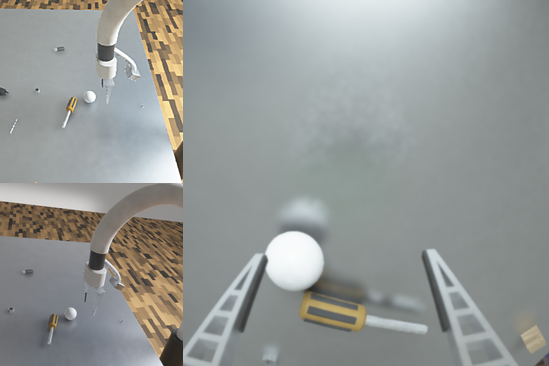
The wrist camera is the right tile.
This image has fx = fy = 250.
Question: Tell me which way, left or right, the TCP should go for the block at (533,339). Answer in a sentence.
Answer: With the gripper as reference, the block at (533,339) sits to the right.

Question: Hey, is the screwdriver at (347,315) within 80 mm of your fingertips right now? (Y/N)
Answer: N

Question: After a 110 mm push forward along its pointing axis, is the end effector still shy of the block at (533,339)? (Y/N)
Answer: N

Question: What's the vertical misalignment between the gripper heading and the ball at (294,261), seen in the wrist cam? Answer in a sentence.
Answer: The end-effector-frame vertical offset from the gripper line to the ball at (294,261) comes out to 34 mm down.

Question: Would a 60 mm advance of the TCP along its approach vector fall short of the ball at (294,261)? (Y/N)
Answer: N

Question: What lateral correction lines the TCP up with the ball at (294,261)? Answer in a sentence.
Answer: The arm's lateral step to align the jaws with the ball at (294,261) is 35 mm left.

